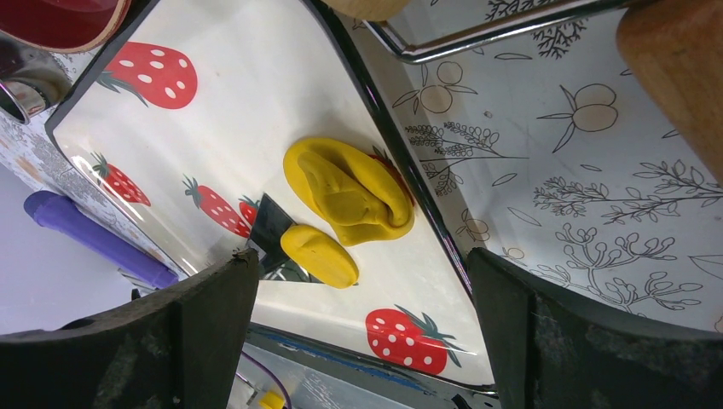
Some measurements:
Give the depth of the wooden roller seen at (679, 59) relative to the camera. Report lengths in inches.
approximately 2.3 in
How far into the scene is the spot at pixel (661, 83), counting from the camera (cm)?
approximately 6.5 cm
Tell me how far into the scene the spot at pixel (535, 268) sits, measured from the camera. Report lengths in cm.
approximately 15.7 cm
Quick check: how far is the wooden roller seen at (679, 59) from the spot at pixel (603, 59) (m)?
approximately 0.037 m
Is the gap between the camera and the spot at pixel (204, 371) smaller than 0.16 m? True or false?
true
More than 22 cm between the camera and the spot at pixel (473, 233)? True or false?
false
